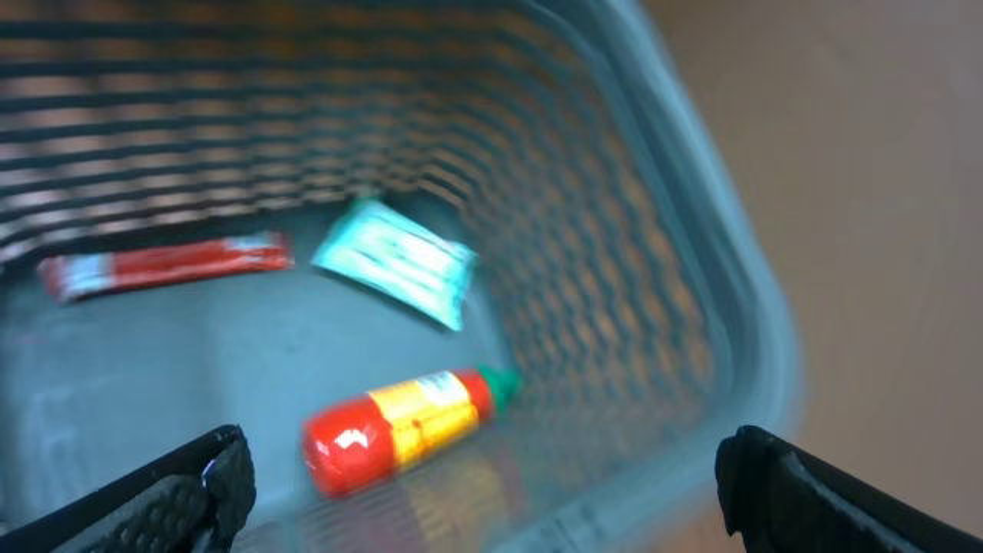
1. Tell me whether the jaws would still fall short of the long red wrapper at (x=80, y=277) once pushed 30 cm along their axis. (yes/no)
no
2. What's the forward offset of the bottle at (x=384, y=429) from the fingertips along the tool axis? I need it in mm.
Around 196 mm forward.
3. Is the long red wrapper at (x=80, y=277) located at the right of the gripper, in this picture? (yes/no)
no
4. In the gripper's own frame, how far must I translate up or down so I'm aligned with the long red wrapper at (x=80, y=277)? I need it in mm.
Shift 78 mm down.
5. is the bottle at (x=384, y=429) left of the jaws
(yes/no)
yes
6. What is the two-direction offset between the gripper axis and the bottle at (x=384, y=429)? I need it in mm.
It's 76 mm left and 177 mm down.
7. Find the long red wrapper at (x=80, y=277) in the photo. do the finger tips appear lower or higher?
The finger tips are lower in the photo.
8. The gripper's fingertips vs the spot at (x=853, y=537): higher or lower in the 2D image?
In the 2D image, the gripper's fingertips appear higher than the spot at (x=853, y=537).
